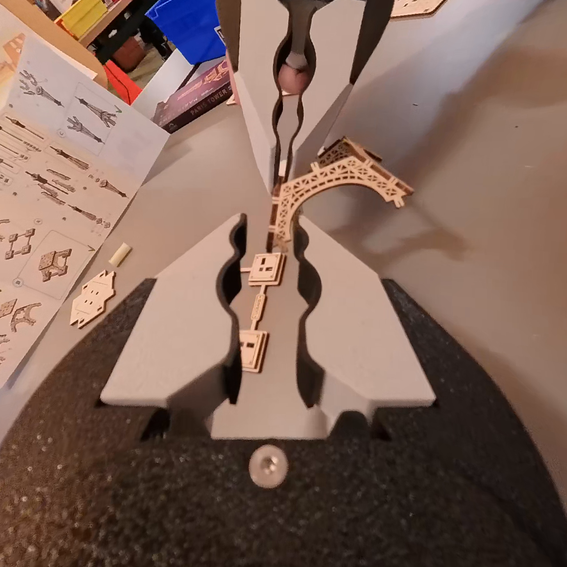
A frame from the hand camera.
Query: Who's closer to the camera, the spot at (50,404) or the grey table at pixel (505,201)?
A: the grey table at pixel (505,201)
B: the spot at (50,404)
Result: B
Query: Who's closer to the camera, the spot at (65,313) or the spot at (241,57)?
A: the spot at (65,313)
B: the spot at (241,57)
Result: B
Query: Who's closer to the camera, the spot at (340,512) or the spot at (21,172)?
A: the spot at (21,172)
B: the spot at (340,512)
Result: B
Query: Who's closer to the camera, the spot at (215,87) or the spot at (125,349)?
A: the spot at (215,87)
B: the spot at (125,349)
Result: B
